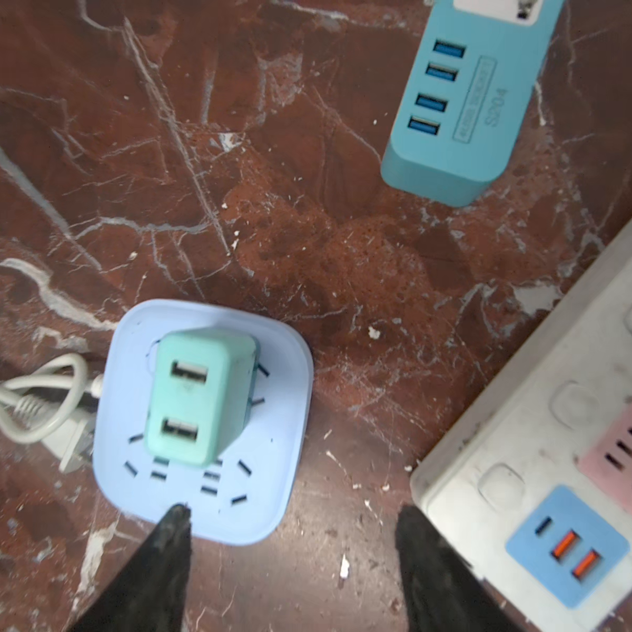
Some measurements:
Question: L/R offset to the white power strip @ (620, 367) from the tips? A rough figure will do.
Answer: Just about 13 centimetres right.

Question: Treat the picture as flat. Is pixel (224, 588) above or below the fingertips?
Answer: Pixel (224, 588) appears below the fingertips in the picture.

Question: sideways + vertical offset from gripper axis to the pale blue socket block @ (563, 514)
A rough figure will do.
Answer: Go 11 centimetres right and 4 centimetres down.

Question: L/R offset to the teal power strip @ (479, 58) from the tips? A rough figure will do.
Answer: Just about 8 centimetres right.

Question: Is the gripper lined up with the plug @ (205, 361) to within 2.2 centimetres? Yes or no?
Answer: No.

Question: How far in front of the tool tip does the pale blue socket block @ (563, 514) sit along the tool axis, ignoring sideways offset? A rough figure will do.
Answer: About 3 centimetres, forward only.

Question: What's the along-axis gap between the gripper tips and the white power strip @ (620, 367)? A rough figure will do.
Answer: Approximately 5 centimetres.

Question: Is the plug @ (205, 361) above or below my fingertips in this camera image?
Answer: In the camera image, the plug @ (205, 361) is above the fingertips.

